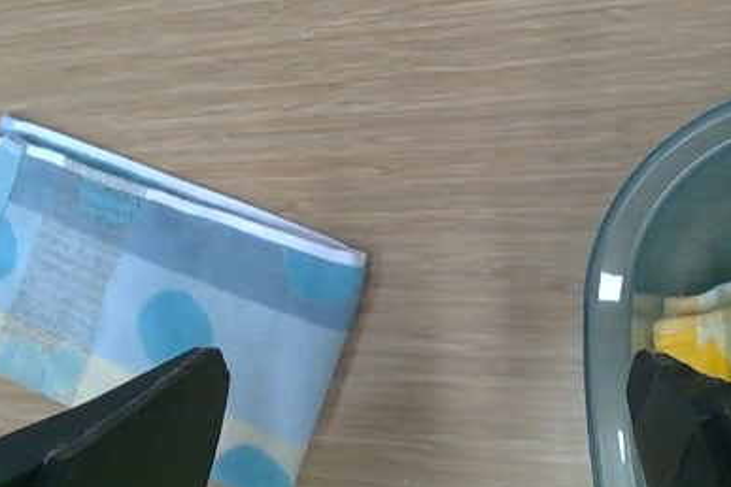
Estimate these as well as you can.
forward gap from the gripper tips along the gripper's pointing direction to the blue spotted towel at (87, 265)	18.3 cm
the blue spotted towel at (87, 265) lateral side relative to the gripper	Left
